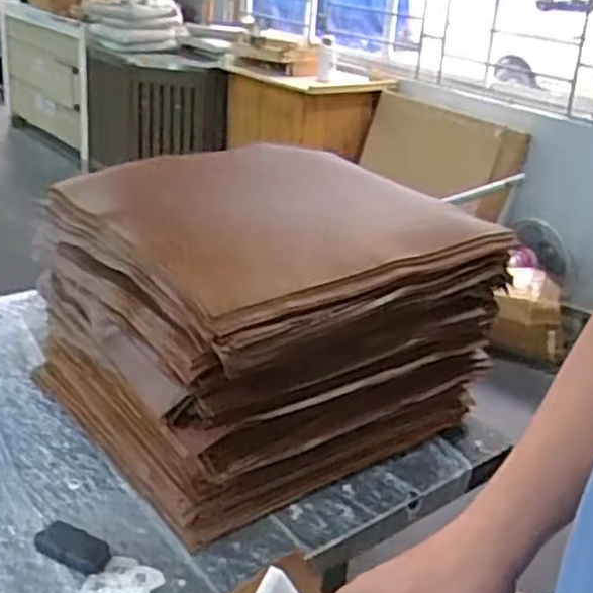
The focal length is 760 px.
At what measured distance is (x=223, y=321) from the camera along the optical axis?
974mm

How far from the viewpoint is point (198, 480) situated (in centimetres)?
113.9

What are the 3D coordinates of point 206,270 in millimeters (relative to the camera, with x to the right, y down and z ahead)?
(-127, -38, 1086)

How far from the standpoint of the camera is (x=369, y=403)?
1.240 m

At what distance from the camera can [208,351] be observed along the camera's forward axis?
0.979 metres

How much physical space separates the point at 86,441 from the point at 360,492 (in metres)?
0.475

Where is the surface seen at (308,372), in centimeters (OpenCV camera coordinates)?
(1.8, 11.0, 111.2)

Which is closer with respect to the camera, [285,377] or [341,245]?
[285,377]

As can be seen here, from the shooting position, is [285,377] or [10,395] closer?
[285,377]

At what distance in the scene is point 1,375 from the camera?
1522 millimetres

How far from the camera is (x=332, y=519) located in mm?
1213

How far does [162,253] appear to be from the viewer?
1108 mm

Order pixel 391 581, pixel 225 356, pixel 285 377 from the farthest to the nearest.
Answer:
pixel 285 377 → pixel 225 356 → pixel 391 581

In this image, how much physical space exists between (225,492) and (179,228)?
40.7 centimetres

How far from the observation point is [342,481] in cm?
127.9

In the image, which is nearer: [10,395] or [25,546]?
[25,546]

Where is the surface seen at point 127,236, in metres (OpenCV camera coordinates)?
(-0.250, -0.089, 1.142)

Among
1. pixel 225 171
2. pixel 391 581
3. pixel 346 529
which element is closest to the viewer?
pixel 391 581

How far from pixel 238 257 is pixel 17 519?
51.2 cm

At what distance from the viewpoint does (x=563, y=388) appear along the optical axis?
1.472 feet

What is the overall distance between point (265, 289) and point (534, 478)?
667 millimetres

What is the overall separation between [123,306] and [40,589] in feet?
1.302

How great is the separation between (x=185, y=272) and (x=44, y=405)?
0.546 m
